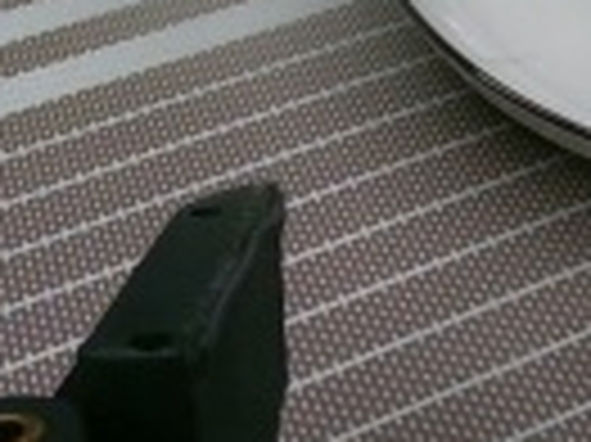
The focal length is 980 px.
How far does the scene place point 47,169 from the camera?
214mm

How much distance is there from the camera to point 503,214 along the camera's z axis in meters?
0.193

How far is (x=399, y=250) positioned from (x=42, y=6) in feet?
0.369

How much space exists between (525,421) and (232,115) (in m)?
0.093

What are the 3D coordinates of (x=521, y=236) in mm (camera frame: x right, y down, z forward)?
(45, 3, 190)

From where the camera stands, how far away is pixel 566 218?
0.625 ft

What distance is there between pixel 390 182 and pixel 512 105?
0.036m

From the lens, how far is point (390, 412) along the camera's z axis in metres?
0.172

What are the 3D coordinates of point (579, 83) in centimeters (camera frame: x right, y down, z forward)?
(6.0, -2.9, 20.0)

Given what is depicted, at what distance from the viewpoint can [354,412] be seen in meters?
0.173

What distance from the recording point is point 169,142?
0.215 m

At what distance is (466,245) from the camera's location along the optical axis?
190 millimetres

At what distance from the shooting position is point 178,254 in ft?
0.294

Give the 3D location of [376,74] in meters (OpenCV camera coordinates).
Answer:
(0.019, -0.033, 0.219)

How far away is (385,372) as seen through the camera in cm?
17.7
